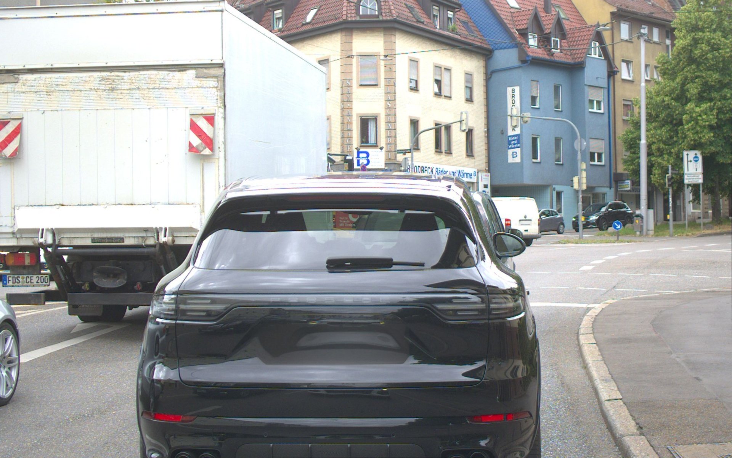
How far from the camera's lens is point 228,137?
13.3m

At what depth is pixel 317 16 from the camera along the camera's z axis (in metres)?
72.1

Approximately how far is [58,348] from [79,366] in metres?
1.25

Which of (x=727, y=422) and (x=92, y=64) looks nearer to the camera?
(x=727, y=422)

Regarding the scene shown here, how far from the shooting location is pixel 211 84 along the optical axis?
43.8 feet

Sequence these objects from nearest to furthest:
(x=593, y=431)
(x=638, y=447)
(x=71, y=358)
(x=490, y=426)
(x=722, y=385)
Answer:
(x=490, y=426)
(x=638, y=447)
(x=593, y=431)
(x=722, y=385)
(x=71, y=358)

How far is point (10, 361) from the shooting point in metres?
9.58

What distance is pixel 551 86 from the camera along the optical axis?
259 feet

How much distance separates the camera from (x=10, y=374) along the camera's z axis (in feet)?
31.4

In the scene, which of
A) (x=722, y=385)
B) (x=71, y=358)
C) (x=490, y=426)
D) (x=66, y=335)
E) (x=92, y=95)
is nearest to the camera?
(x=490, y=426)

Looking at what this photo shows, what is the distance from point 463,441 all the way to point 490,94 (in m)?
73.0

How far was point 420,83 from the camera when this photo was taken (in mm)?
70616

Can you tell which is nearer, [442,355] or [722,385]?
[442,355]

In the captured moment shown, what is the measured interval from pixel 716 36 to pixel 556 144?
670 inches

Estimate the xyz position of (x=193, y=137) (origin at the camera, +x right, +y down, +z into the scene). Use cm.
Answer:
(-174, -89, 1337)

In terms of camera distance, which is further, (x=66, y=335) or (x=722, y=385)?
(x=66, y=335)

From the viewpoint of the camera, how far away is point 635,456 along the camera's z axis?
760 cm

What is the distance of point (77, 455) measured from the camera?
7.82m

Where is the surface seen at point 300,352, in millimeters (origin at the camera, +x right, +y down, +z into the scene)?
(-280, 570, 5849)

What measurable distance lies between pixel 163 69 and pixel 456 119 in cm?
6123

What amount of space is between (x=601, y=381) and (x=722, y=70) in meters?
56.3

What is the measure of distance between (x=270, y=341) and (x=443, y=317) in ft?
2.59

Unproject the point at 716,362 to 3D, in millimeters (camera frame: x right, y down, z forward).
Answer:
(2944, 1145, 10901)
